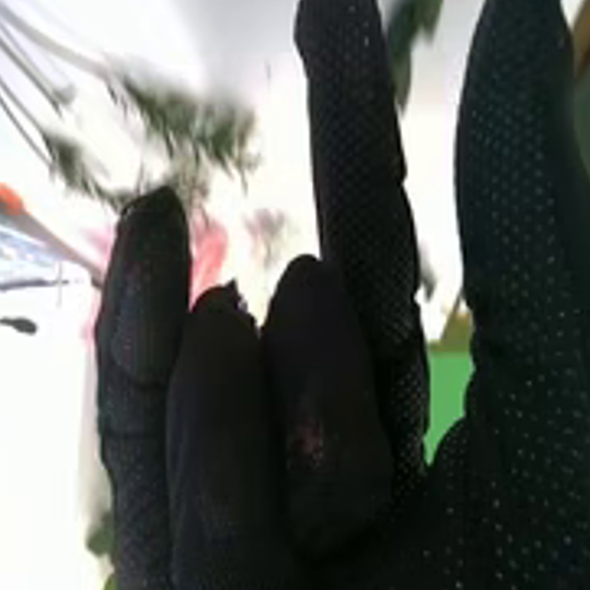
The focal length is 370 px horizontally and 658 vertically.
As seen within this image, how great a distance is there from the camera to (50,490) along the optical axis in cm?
259.0

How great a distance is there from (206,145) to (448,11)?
10.6cm

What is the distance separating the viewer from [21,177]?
214mm

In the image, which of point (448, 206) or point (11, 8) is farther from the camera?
point (448, 206)

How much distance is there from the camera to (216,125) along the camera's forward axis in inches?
6.78

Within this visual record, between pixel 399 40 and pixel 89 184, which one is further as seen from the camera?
pixel 89 184

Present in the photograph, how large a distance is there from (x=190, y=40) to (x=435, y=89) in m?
0.10

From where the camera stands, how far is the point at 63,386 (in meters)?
2.67

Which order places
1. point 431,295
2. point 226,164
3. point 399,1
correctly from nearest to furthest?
point 399,1
point 226,164
point 431,295

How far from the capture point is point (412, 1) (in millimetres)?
130

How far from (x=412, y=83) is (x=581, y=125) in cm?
8.3

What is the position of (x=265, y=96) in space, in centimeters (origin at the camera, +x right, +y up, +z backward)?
(-1.3, 4.9, -16.3)

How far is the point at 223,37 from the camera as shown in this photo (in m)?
0.14

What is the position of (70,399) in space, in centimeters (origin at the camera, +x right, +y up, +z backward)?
(-166.9, -43.6, -268.5)

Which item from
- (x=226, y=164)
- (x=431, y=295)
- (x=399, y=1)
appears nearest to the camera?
(x=399, y=1)

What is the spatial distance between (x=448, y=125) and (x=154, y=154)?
0.14 metres

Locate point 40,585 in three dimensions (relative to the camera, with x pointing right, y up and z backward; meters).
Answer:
(-1.802, -1.157, -2.537)

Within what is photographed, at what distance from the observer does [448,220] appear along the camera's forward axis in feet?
0.78

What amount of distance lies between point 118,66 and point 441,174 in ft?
0.53

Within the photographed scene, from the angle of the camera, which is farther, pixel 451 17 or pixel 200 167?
pixel 200 167

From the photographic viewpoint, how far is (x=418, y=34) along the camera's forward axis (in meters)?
0.14

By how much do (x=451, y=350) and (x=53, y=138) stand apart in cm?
45.0

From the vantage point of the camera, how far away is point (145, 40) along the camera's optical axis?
0.14 meters
